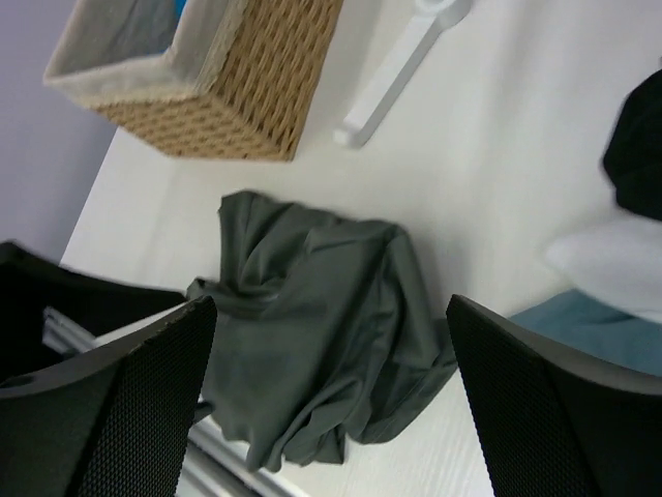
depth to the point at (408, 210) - 39 centimeters.
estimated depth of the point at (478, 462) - 30 centimeters.
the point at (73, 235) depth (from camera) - 70 centimeters.
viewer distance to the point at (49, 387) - 7 centimeters.
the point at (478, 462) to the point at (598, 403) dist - 28 centimeters.
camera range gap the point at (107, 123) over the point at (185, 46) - 40 centimeters.
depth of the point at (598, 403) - 7 centimeters.
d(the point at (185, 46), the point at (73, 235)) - 50 centimeters.
